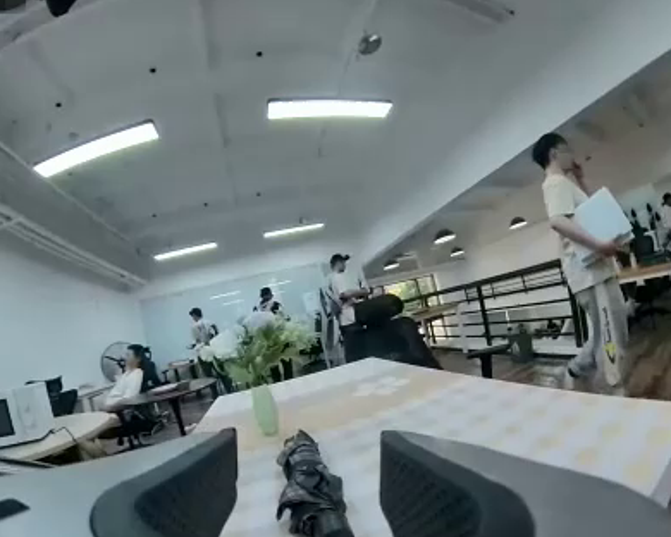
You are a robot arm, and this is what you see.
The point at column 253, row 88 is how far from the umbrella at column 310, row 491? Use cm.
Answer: 387.9 cm.
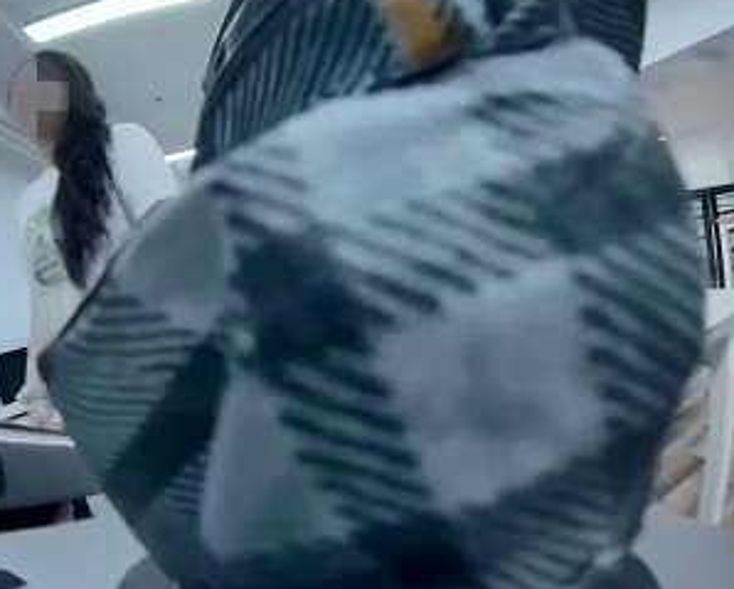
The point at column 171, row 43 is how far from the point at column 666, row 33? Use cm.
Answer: 540.5 cm.
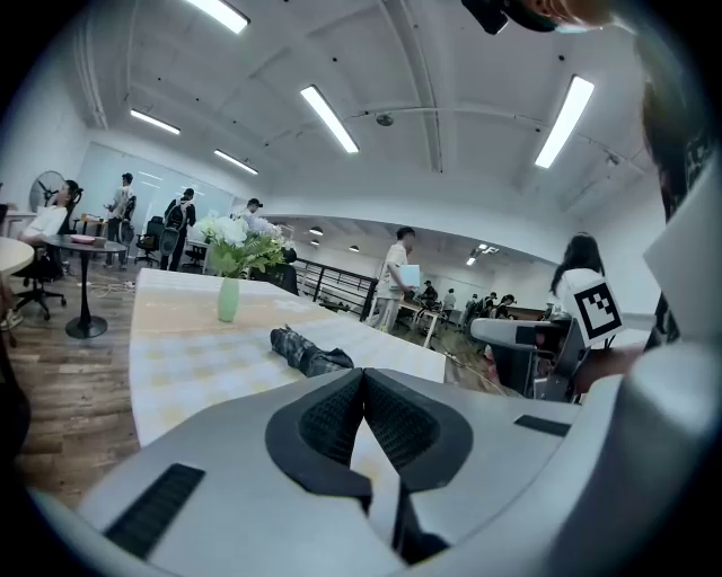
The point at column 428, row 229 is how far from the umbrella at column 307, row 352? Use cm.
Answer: 369.1 cm.
